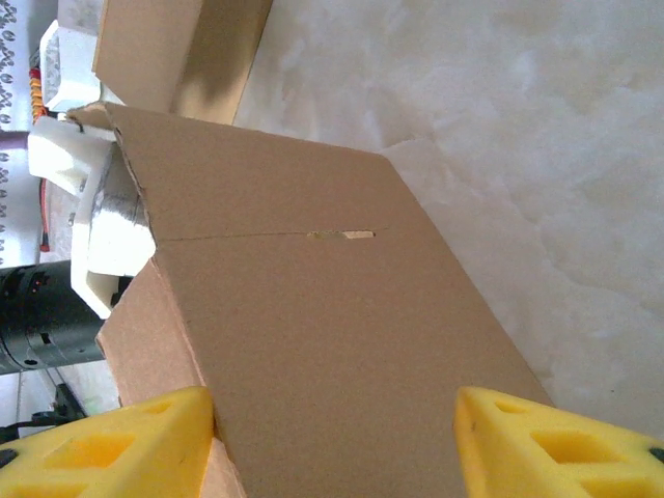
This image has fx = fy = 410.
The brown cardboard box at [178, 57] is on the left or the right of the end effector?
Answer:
Left
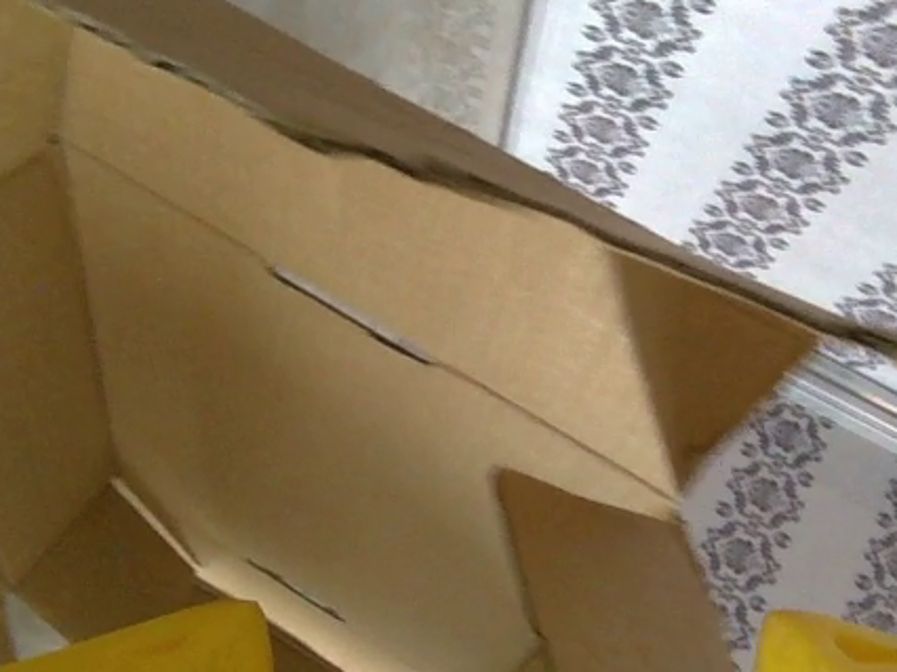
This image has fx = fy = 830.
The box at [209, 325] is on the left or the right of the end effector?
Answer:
Left
